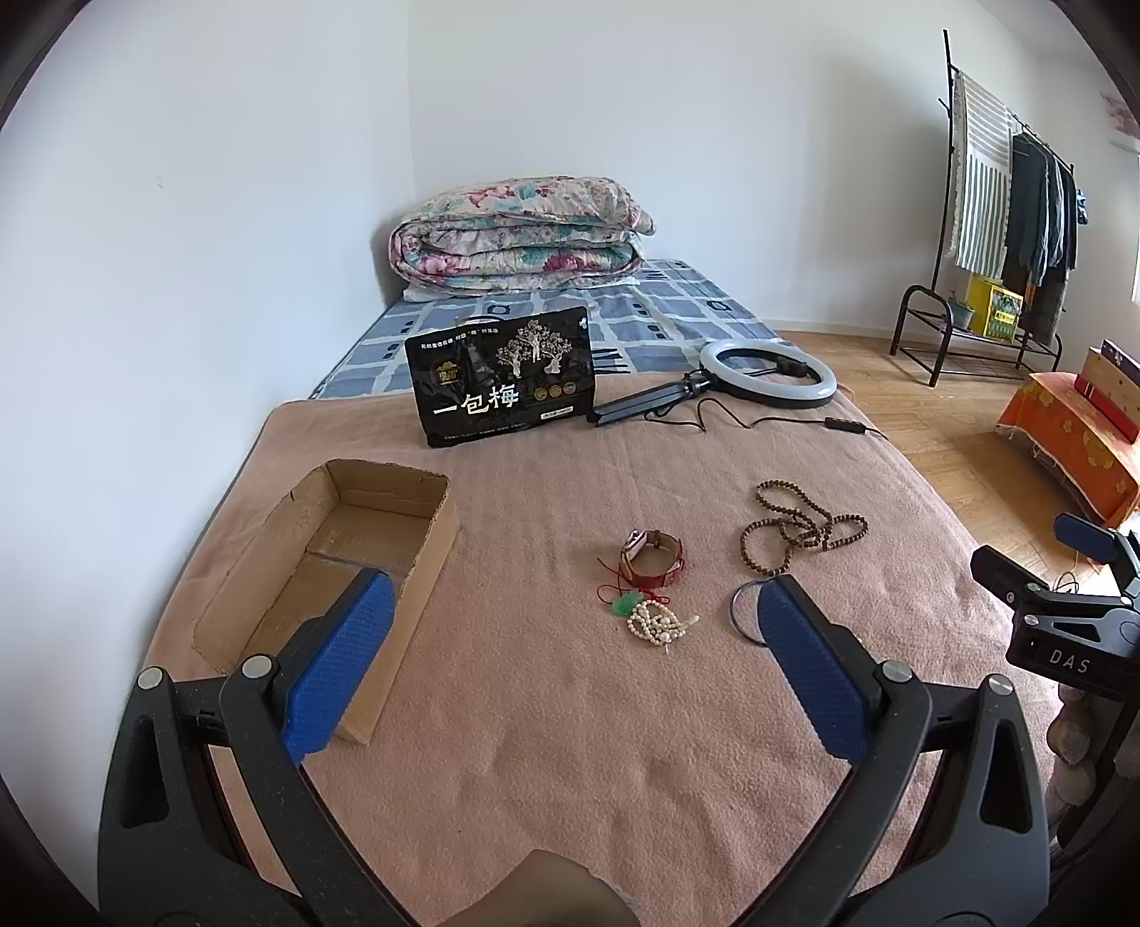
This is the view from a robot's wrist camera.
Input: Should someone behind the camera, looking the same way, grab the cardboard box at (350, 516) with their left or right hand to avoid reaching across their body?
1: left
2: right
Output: 1
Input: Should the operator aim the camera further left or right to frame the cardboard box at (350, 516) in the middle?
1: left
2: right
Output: 1
